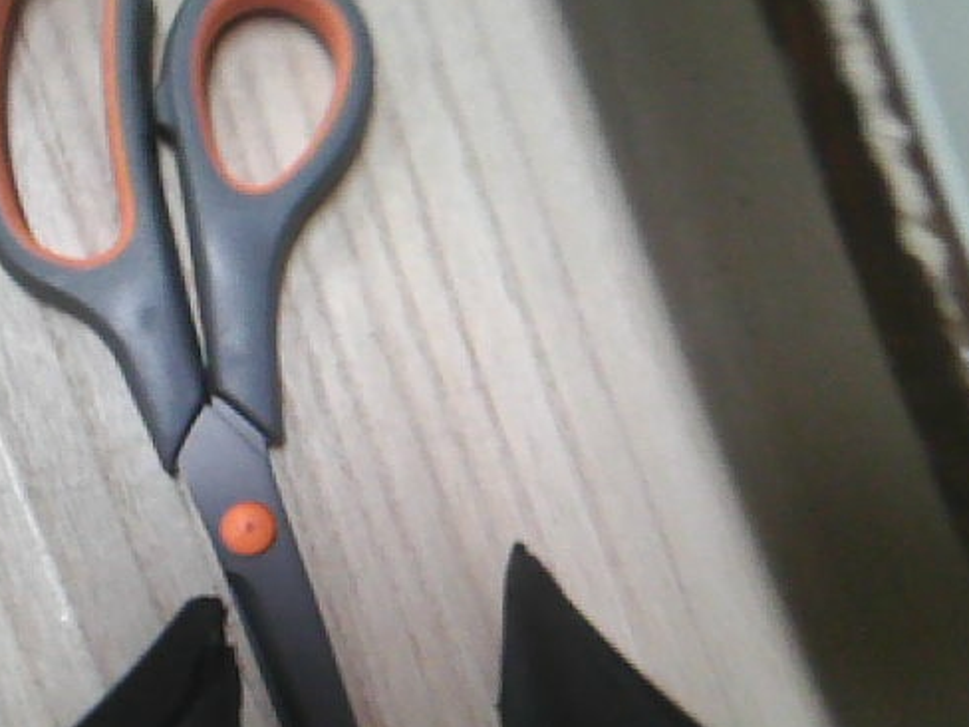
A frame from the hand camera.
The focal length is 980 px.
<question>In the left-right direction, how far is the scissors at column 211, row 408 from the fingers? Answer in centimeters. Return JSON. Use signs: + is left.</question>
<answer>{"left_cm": 3.1}</answer>
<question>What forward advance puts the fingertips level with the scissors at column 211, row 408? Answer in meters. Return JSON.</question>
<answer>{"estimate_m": 0.075}</answer>
